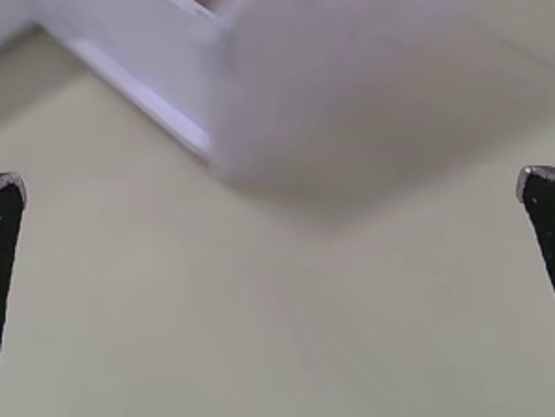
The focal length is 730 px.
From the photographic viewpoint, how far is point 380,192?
0.872 ft

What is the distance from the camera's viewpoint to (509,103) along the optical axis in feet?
0.954

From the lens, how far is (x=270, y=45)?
0.778 feet

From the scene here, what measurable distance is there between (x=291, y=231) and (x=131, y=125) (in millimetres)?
82

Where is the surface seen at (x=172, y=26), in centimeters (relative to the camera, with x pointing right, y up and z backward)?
(-3.5, 6.1, -23.7)

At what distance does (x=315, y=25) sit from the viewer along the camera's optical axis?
24.8 cm

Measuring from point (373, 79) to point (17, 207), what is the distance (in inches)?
8.72

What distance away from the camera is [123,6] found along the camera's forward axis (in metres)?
0.254

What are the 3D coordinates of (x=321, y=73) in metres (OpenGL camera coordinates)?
(0.016, 0.050, -0.270)

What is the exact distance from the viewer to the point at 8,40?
0.318 meters

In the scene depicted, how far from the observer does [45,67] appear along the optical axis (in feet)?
1.011

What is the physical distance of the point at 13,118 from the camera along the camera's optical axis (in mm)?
291

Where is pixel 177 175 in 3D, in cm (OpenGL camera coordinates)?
(-3.7, 1.2, -27.2)

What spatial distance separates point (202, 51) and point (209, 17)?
0.011 meters

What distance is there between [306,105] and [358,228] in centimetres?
5.2

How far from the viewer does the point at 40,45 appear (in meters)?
0.317
